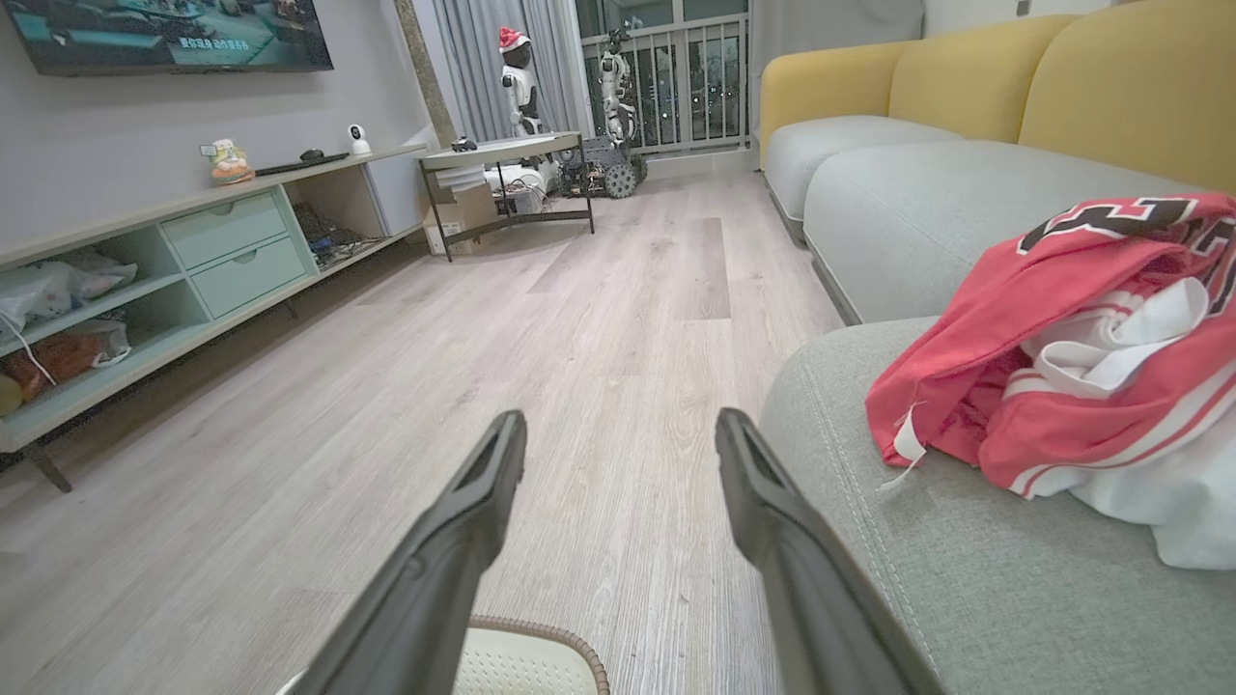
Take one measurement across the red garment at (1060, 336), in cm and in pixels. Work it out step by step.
Real size ≈ 13.3 cm
Endpoints: (1024, 235), (1107, 468)
Apparent size = √((1107 - 1024)² + (468 - 235)²) = 247 px
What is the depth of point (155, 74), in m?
1.532
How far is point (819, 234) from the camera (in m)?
1.344
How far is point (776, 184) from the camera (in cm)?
198.3
